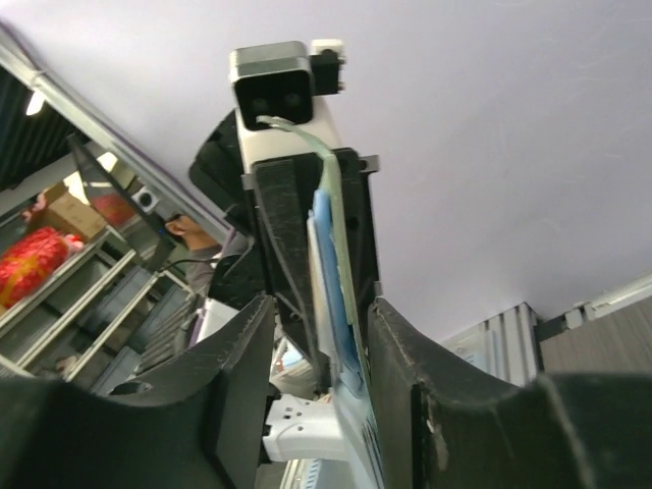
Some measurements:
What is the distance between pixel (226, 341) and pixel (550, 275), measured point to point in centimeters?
About 70.5 cm, straight-line.
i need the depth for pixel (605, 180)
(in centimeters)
About 58.5 cm from the camera.
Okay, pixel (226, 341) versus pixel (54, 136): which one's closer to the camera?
Should be pixel (226, 341).
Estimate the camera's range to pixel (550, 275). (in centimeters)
It's about 69.3 cm away.
